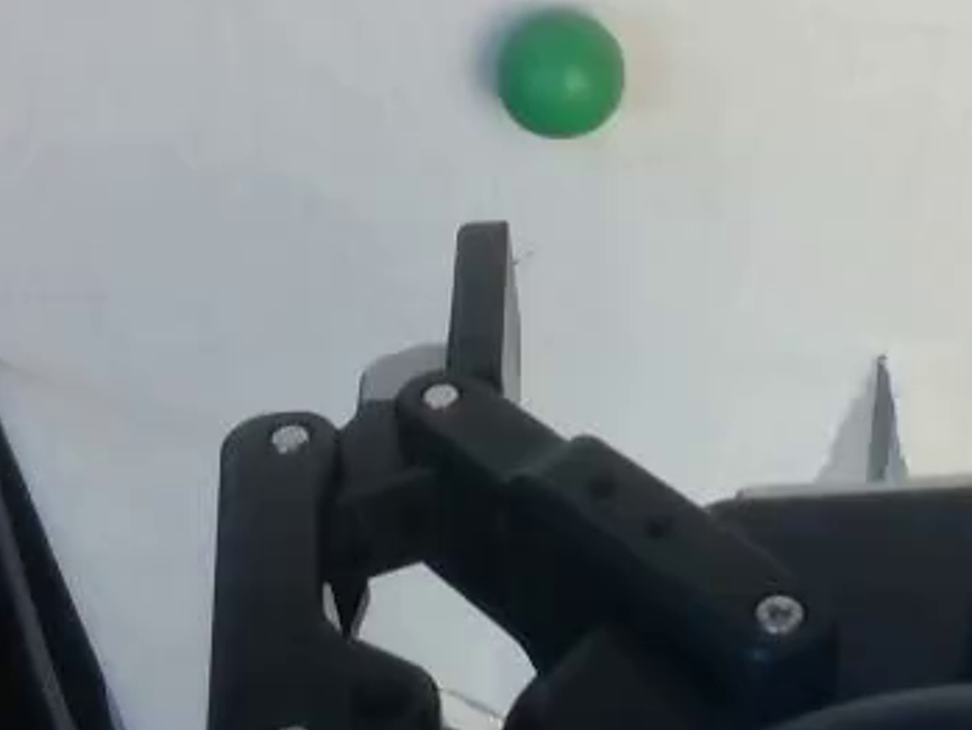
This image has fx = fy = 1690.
[request] Could you tell me the width of the green ball? No need to be exact.
[reply] 4 centimeters.
[request] How far away does the green ball sit from the point where this was shot? No need to be exact.
[reply] 56 centimeters.
